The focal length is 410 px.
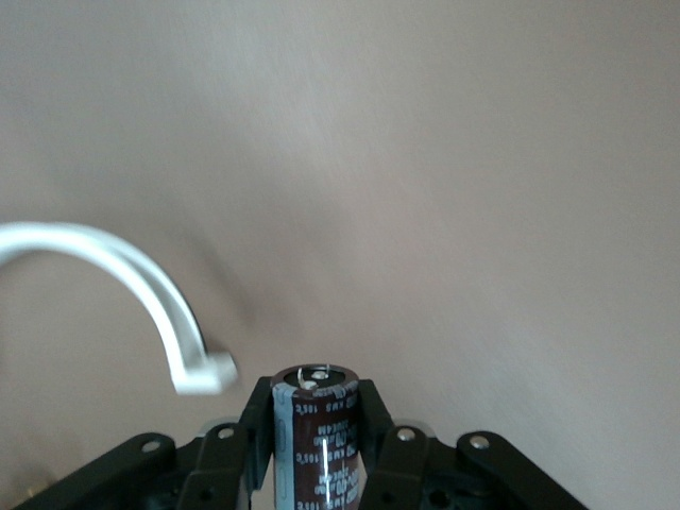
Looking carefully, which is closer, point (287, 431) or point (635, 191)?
point (287, 431)

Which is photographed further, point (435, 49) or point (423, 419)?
point (423, 419)

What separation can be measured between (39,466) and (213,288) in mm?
156

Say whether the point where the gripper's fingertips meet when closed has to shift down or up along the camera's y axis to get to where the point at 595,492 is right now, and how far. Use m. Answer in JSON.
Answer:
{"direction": "down", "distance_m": 0.074}

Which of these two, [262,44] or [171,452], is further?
[262,44]

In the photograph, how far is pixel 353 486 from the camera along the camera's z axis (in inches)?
5.43

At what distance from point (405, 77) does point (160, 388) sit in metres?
0.223

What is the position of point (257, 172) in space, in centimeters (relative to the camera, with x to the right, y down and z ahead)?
(-4.7, -4.8, 22.5)

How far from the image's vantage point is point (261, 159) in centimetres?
22.4

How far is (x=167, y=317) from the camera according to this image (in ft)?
0.693

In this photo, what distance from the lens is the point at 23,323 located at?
0.238 metres

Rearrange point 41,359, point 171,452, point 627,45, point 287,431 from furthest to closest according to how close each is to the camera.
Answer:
point 41,359 > point 627,45 > point 287,431 > point 171,452

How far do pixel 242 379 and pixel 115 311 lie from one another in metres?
0.083

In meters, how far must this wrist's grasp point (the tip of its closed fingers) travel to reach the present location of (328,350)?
0.071

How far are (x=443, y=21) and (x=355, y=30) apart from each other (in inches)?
1.82

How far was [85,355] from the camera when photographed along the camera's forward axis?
9.42 inches

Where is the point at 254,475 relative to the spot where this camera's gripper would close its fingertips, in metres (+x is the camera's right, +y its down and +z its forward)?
(-0.016, 0.002, -0.043)

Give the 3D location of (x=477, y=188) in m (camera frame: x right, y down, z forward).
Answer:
(0.073, -0.038, 0.222)

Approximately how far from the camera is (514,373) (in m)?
0.233

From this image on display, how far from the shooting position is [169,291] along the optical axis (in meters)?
0.228

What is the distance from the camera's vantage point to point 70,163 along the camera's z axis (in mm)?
228

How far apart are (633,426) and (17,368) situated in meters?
0.360

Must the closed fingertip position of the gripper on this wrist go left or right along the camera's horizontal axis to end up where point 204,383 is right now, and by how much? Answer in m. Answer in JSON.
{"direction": "left", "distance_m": 0.063}

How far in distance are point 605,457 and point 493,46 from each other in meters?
0.239

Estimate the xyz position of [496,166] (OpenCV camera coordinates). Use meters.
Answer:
(0.082, -0.050, 0.221)

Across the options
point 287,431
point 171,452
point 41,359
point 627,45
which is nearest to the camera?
point 171,452

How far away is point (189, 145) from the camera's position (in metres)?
0.224
